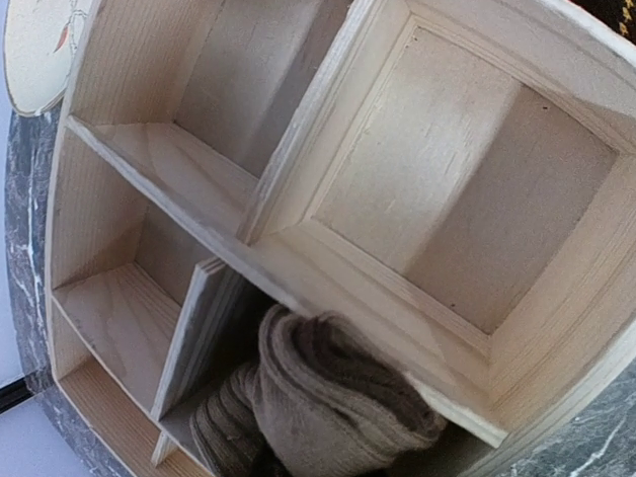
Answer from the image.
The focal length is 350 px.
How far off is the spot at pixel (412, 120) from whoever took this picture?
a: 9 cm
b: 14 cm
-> a
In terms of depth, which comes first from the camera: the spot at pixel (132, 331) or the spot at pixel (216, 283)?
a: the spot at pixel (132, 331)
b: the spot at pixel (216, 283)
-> b
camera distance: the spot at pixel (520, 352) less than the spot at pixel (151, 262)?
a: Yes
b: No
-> a
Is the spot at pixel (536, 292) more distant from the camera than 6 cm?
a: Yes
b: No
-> a
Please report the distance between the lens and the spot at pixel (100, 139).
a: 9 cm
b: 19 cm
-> a
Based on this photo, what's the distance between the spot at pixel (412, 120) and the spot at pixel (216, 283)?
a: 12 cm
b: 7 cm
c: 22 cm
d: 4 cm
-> b
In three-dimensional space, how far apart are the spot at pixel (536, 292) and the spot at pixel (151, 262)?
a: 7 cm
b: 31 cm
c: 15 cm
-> c
